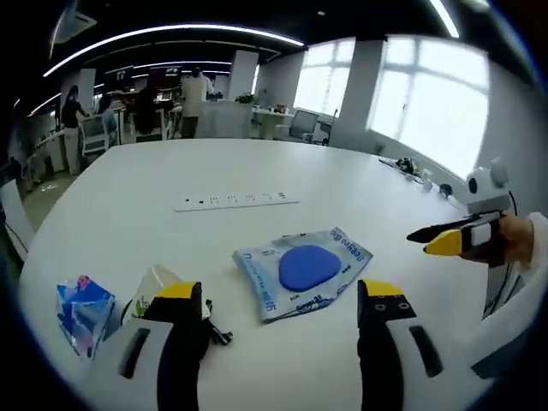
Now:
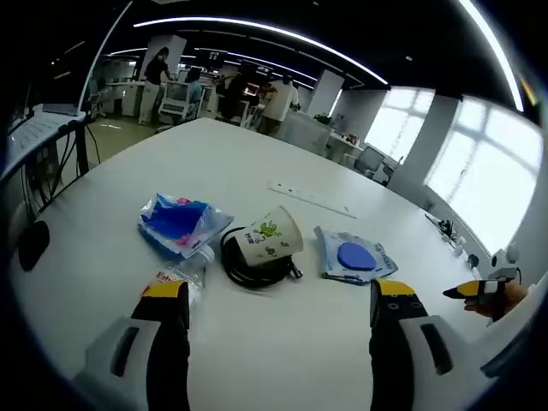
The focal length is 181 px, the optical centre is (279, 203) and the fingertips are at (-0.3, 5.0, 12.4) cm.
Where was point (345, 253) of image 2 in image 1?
[289, 271]
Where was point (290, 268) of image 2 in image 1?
[213, 334]
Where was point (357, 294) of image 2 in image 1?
[321, 321]
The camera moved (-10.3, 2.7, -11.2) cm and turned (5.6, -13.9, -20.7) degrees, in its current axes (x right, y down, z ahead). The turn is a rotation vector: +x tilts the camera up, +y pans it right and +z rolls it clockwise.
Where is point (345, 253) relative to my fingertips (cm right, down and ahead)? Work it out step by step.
In image 1: (289, 271)
Lens distortion: small
Corrected for the turn = (289, 271) rotated by (-5.6, 13.9, 20.7) degrees = (305, 301)
Disparity in y = 301 − 253 = 48 px
Pixels from centre = 301 − 203 = 98 px
Depth = (focal length × move down − pixels from centre × move ahead) ÷ disparity = (181 × 2.7 − 98 × (-11.2)) ÷ 48 = (488.7 − (-1097.6)) ÷ 48 = 1586.3 ÷ 48 = 33.0 cm
Right of the camera ≈ 12.9 cm
Down from the camera ≈ 10.0 cm
Offset = (right, down, depth) − fingertips = (12.9, 10.0, 33.0) − (-0.3, 5.0, 12.4) = (13.2, 5.0, 20.6) cm
Would the fingertips close on that exact spot? no
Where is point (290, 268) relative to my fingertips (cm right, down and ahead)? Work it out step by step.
In image 1: (213, 334)
Lens distortion: too large to triangulate
Depth ≈ 26.3 cm
Right of the camera ≈ 1.6 cm
Down from the camera ≈ 10.0 cm
Offset = (right, down, depth) − fingertips = (1.6, 10.0, 26.3) − (-0.3, 5.0, 12.4) = (1.9, 5.0, 13.9) cm
Would the fingertips close on that exact spot? no
